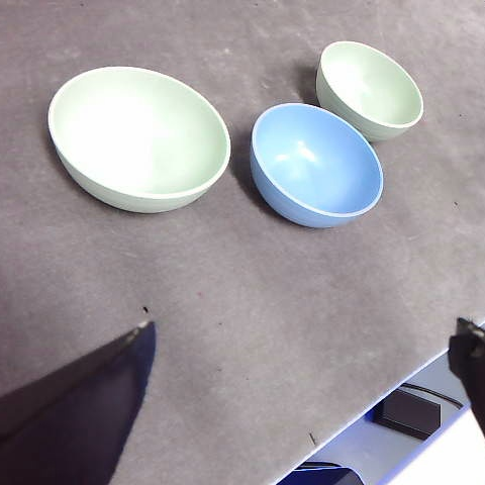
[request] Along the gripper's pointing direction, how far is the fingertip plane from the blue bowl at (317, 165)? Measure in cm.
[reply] 37.7
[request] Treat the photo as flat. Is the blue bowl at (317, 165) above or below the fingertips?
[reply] above
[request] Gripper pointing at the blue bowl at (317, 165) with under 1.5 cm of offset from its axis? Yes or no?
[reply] no
